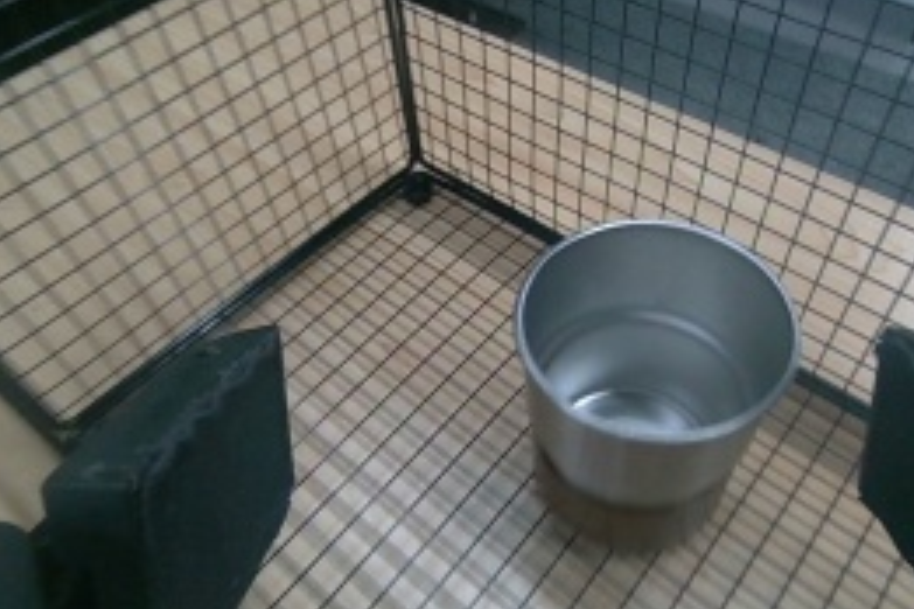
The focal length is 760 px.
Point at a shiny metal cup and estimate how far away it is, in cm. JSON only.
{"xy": [656, 365], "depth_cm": 28.0}
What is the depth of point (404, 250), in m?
0.355
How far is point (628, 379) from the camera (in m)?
0.286
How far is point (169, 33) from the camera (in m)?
0.484
